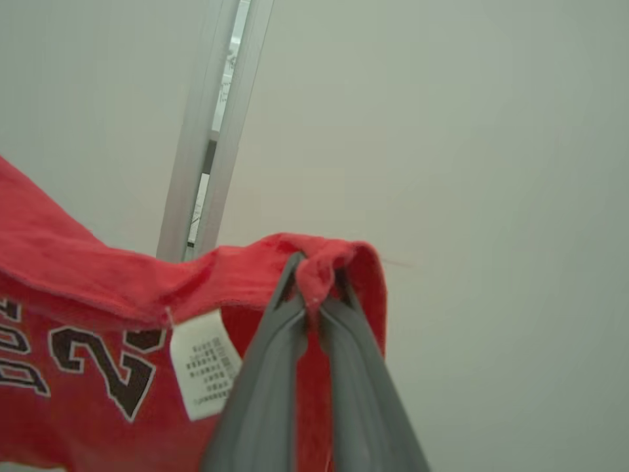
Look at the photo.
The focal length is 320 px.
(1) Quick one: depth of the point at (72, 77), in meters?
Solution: 0.437 meters
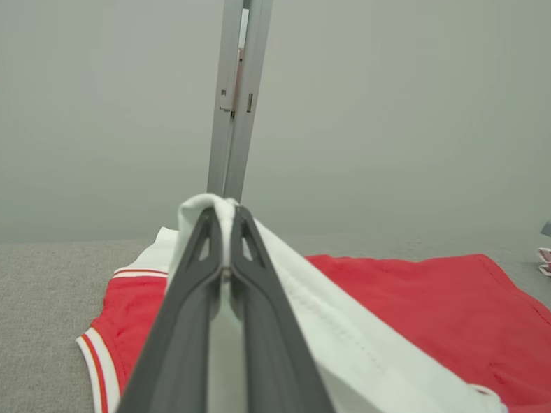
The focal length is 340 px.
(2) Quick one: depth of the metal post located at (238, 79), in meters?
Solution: 0.613 meters
